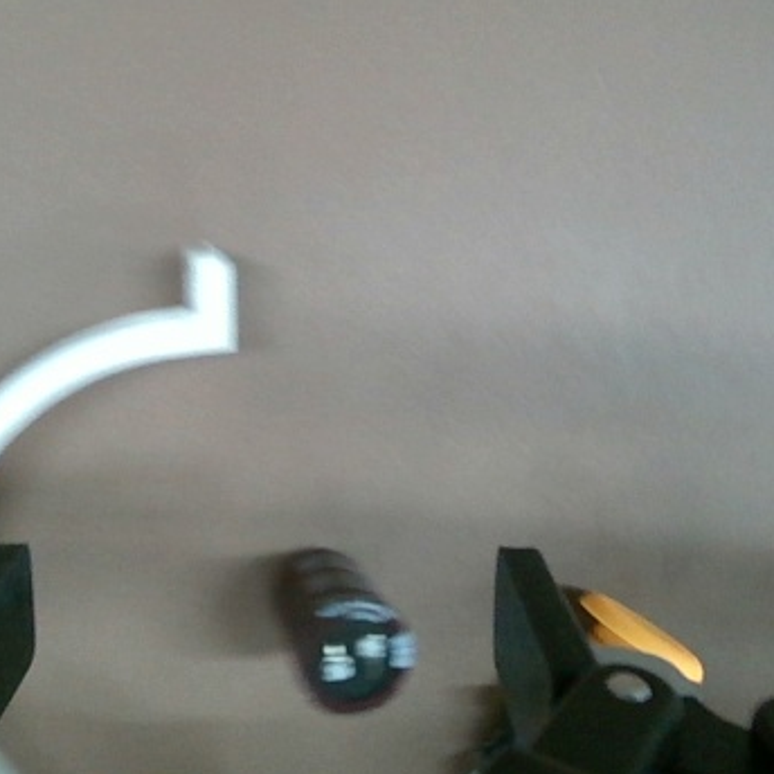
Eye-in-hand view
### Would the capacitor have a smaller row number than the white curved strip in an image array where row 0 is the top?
no

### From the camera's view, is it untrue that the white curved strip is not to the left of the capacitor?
yes

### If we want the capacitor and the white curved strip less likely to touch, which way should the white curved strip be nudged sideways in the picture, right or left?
left

